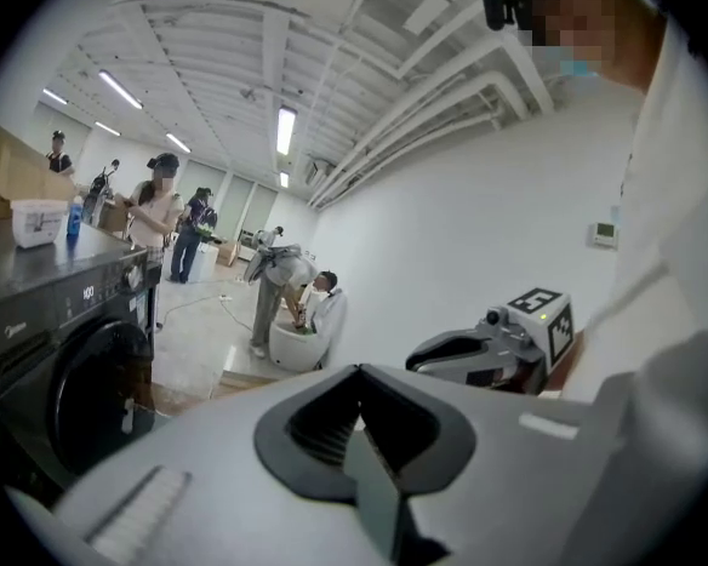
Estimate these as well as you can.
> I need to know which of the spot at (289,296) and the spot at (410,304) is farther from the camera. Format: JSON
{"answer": "spot at (289,296)"}
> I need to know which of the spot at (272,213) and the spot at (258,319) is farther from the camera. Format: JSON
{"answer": "spot at (272,213)"}
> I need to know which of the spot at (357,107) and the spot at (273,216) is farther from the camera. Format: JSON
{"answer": "spot at (273,216)"}
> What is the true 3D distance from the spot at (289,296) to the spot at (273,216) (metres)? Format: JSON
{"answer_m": 3.30}
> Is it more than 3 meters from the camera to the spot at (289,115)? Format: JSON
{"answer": false}
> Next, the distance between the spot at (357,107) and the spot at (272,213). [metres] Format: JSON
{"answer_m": 3.55}
